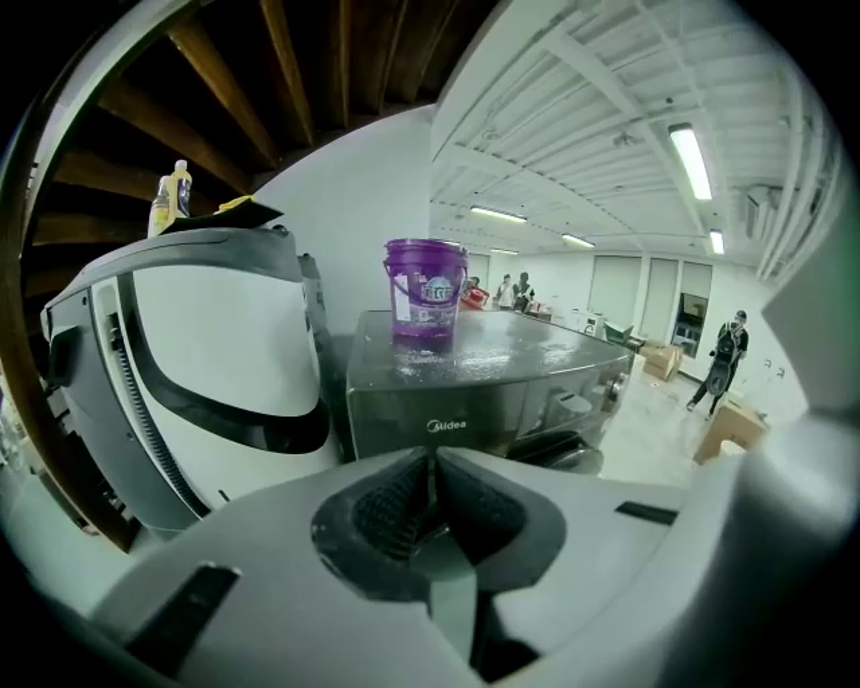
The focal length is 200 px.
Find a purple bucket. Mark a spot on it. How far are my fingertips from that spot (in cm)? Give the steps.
Where the fingertips would meet: at (441, 439), depth ≈ 11.0 cm
Purple bucket: at (425, 270), depth ≈ 34.6 cm
Ahead = object depth − fingertip depth = 34.6 − 11.0 = 23.6 cm
Right of the fingertips ≈ -1.3 cm
Down from the fingertips ≈ -18.9 cm
Total distance = √(ahead² + right² + down²) = √(23.6² + (-1.3)² + (-18.9)²) = 30.3 cm
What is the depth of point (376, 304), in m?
1.556
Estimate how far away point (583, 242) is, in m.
4.101
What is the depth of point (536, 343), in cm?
38.8
